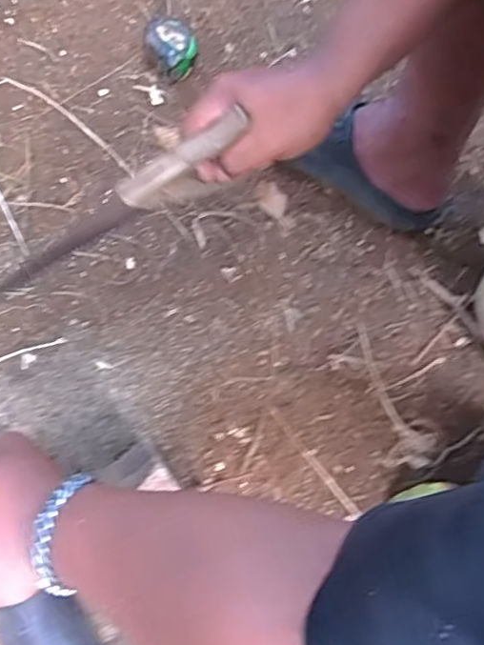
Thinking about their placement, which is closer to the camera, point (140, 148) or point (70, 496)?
point (70, 496)

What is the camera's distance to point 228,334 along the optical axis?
0.669 metres

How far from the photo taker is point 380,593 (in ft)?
0.689

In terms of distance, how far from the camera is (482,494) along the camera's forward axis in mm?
214

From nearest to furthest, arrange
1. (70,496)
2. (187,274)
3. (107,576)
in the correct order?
(107,576) < (70,496) < (187,274)

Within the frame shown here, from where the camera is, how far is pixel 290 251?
715 millimetres

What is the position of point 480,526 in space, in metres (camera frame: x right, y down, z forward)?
(0.067, 0.059, 0.200)

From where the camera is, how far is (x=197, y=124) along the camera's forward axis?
44.3 centimetres

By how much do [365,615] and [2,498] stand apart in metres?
0.251

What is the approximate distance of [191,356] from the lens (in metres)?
0.655

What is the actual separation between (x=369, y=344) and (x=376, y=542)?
1.529 ft

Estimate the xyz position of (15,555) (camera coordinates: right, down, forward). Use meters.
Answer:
(-0.147, 0.147, 0.373)

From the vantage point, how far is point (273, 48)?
2.702 ft

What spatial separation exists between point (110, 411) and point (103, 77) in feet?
1.508

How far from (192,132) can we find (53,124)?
0.379 meters

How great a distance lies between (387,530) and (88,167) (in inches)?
24.10

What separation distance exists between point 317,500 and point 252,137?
363 mm

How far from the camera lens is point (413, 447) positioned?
2.133ft

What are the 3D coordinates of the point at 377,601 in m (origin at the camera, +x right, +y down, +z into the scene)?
(0.040, 0.087, 0.210)

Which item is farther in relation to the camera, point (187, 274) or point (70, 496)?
point (187, 274)

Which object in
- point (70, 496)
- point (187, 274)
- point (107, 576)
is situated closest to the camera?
point (107, 576)

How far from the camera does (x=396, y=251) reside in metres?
0.731
